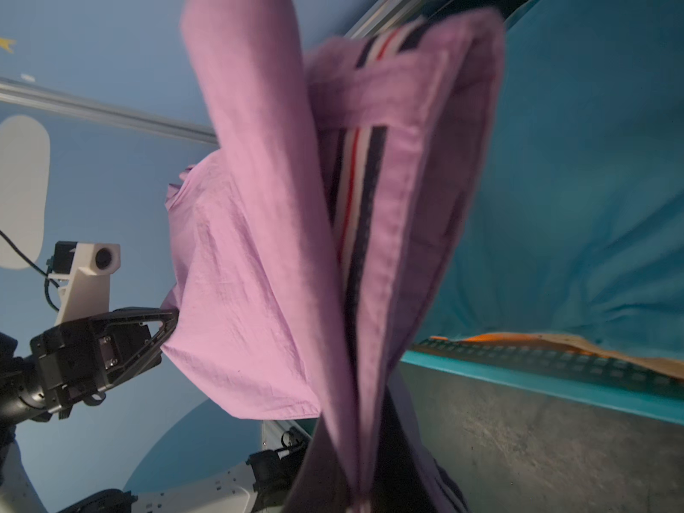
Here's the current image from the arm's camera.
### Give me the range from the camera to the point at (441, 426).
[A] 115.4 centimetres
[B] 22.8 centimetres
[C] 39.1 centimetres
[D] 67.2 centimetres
C

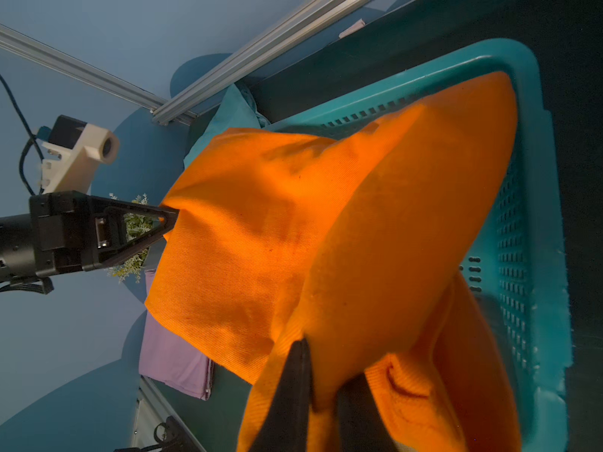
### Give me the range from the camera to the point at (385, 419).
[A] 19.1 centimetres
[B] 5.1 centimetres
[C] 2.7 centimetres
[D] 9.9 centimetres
D

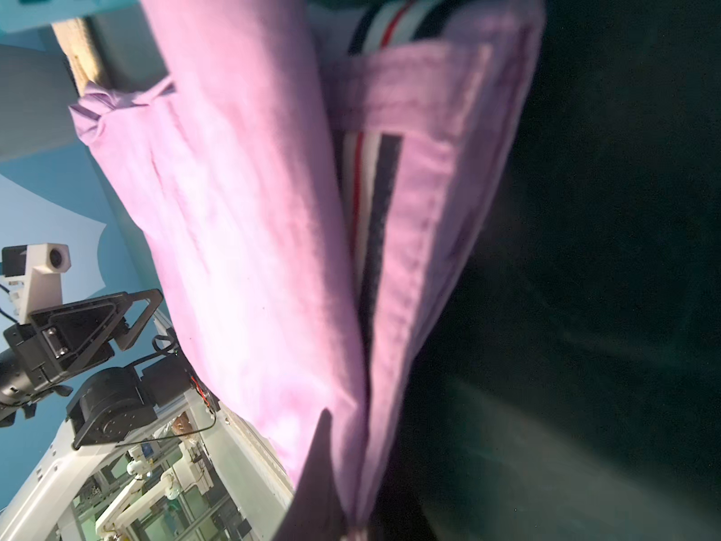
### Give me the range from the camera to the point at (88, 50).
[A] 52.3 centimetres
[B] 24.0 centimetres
B

